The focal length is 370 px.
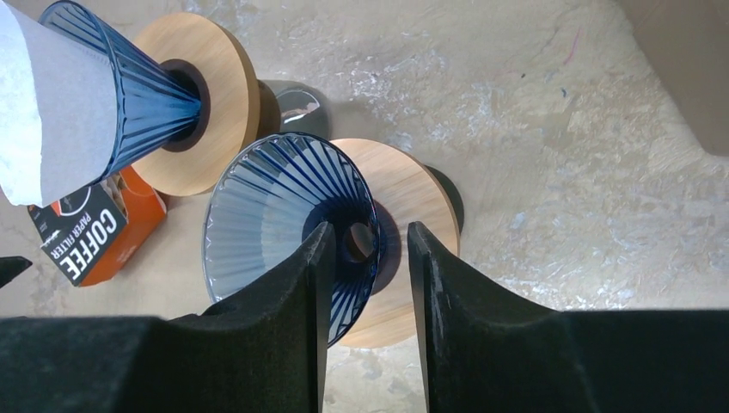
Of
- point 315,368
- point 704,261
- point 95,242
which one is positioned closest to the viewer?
point 315,368

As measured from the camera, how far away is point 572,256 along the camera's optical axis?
300 mm

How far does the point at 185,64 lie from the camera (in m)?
0.244

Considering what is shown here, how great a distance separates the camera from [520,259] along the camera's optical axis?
31.5 cm

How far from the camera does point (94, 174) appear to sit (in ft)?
0.618

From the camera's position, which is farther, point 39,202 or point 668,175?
point 668,175

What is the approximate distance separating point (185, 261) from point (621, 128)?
1.528 ft

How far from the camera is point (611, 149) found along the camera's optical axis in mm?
284

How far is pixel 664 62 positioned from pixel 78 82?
0.352 m

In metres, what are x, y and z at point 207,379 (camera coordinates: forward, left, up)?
(0.043, 0.019, -0.019)

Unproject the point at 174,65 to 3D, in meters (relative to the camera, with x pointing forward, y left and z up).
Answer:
(0.247, 0.131, 0.097)

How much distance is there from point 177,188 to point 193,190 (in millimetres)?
15

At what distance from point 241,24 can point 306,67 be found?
96 mm

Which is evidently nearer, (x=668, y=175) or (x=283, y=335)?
(x=283, y=335)

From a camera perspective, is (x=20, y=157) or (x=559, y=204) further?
(x=559, y=204)

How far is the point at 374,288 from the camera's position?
206mm

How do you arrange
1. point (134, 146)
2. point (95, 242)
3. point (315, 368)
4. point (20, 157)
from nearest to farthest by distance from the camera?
1. point (315, 368)
2. point (20, 157)
3. point (134, 146)
4. point (95, 242)

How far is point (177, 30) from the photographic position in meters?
0.246

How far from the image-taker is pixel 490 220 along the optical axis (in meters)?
0.321

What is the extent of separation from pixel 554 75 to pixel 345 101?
0.183 meters

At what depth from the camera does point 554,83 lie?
29.5 centimetres

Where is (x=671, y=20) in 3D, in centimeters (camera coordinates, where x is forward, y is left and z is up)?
(23.7, -19.3, 12.3)

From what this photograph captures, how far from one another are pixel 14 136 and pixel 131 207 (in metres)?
0.277
